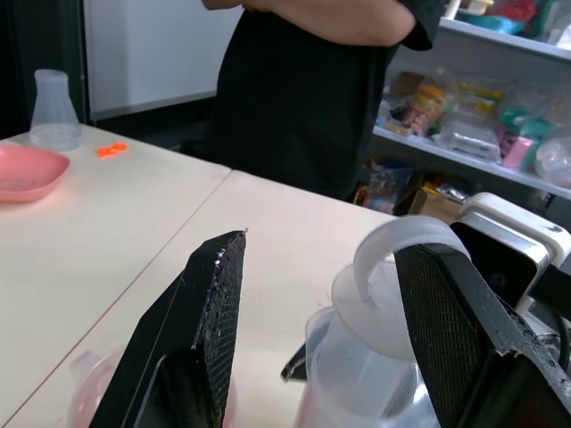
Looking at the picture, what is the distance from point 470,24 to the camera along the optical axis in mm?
1338

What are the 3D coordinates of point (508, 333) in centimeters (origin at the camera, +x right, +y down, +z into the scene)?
(3.9, 2.1, 6.1)

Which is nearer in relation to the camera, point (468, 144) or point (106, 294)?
point (106, 294)

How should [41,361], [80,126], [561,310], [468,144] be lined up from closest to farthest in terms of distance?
[561,310] → [41,361] → [80,126] → [468,144]

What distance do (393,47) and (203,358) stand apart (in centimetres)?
77.9

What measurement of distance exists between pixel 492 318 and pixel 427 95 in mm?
1640

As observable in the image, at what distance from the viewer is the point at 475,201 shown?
16.1 centimetres

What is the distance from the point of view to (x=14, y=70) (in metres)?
0.94

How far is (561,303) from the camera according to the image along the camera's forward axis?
14.0 centimetres

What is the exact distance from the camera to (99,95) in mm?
1009

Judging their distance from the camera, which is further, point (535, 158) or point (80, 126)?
point (535, 158)

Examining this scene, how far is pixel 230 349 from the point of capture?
3.12 inches

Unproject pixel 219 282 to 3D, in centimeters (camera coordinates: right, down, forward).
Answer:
(-1.3, 1.4, 7.4)

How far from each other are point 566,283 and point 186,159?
705 millimetres

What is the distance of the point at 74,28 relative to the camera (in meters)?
0.88

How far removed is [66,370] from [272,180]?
54.4 cm

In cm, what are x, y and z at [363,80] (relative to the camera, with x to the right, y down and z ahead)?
(16.3, -27.9, 72.2)

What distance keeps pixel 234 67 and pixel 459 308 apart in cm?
82.2

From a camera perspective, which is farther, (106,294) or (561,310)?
(106,294)

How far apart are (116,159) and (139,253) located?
286 millimetres

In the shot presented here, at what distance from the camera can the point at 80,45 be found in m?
0.91

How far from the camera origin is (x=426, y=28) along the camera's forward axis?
635 mm

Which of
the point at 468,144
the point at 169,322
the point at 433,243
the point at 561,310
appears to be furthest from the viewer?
the point at 468,144
